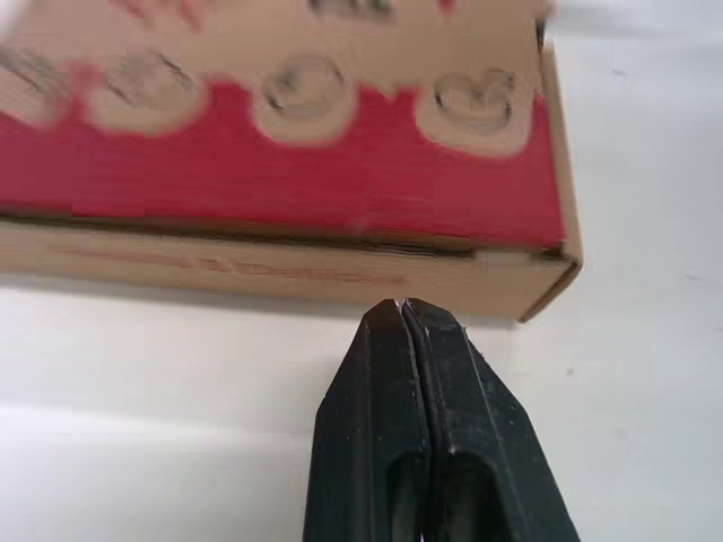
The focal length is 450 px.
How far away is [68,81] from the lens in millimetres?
128

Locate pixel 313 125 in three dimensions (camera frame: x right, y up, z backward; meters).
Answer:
(-0.013, 0.039, -0.118)

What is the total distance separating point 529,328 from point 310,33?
0.114 metres

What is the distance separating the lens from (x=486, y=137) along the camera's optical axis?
11.6 centimetres

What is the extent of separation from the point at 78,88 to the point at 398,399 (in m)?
0.129

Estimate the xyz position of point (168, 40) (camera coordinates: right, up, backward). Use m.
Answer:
(-0.059, 0.071, -0.135)

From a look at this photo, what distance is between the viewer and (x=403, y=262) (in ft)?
0.366

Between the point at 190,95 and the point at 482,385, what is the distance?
0.111m

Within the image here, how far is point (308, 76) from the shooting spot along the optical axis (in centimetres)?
12.6

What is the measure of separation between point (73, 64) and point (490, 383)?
0.146m

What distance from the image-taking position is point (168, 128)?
12.0 centimetres

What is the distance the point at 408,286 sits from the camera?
0.407 feet

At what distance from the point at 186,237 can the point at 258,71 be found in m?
0.054

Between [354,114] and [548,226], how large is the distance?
5.8 cm

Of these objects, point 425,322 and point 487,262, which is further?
point 487,262

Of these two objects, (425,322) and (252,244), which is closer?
(425,322)

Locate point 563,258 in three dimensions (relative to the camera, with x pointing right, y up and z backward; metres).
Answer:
(0.050, 0.004, -0.113)

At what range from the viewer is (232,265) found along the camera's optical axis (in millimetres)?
124

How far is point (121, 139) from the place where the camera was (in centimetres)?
11.9

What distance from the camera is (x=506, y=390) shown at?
66 millimetres
